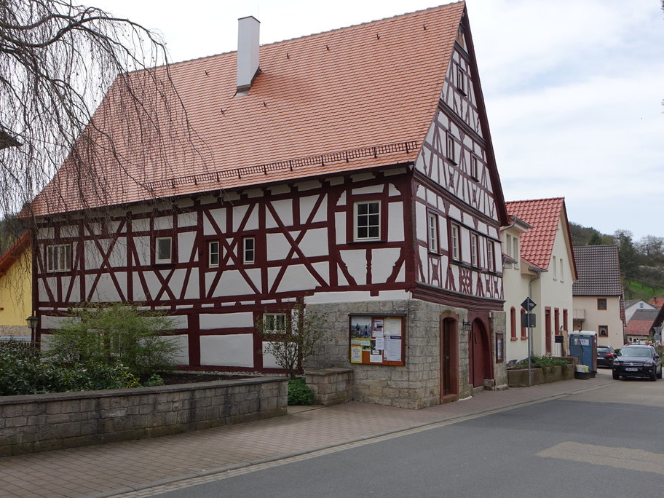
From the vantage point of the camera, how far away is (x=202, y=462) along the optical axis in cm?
860

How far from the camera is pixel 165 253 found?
2009cm

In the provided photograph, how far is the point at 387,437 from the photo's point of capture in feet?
38.1

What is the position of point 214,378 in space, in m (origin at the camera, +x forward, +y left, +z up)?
(18.27, 3.11, -3.43)

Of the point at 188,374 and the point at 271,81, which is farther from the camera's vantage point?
the point at 271,81

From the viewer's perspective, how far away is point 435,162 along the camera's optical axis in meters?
18.4

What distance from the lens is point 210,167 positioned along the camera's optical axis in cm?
1953

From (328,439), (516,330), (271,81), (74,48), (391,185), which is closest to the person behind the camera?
(74,48)

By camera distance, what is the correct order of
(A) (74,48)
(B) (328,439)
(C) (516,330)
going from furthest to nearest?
(C) (516,330)
(B) (328,439)
(A) (74,48)

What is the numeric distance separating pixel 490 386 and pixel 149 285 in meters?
11.1

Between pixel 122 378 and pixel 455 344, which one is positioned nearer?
pixel 122 378

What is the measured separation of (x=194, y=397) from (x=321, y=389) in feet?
15.5

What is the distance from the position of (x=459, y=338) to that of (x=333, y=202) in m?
5.38

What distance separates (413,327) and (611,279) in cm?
4173

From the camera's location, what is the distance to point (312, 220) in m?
17.5

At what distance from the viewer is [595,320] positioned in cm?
5322

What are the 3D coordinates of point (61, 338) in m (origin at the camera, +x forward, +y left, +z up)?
(17.00, 6.70, -2.22)

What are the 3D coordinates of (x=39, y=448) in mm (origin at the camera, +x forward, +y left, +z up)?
(8510, 3640, -2479)

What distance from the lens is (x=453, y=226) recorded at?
1989 centimetres

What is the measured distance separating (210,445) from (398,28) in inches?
609

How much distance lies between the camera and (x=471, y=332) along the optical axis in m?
21.0

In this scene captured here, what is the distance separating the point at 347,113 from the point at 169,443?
11561mm

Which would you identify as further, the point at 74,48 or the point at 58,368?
the point at 58,368
